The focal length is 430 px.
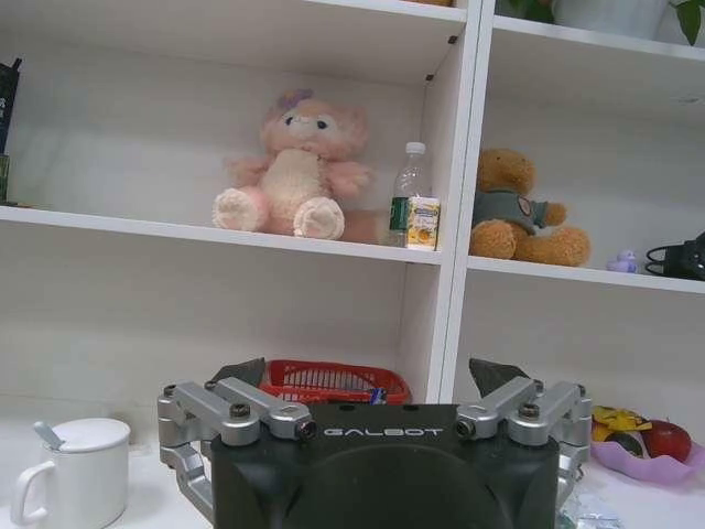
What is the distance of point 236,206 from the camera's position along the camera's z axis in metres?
0.616

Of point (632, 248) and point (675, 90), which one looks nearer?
point (675, 90)

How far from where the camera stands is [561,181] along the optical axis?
0.865 metres

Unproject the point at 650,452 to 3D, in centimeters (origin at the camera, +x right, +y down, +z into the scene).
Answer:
(54.5, 33.2, 77.6)

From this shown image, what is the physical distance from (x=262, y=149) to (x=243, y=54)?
6.52 inches

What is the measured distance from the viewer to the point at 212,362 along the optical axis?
0.826 meters

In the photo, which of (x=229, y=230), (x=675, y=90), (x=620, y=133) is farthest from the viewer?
(x=620, y=133)

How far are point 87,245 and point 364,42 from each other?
613 mm

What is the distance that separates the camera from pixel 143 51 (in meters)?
0.782

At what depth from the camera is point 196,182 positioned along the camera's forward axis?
2.655 feet

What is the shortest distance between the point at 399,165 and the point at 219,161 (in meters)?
0.341

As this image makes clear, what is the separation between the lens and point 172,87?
79.9cm

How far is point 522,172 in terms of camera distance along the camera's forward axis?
2.430ft

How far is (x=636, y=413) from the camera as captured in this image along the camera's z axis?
0.808 meters

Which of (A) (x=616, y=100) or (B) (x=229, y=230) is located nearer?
(B) (x=229, y=230)

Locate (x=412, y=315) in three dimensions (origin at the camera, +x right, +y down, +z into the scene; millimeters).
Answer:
(111, 82, 755)

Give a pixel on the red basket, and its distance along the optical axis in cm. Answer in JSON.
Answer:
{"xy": [332, 381], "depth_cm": 83.3}

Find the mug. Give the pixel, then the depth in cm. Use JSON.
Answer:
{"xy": [80, 481], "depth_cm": 45.1}

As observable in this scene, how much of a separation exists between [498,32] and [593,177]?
0.408 meters
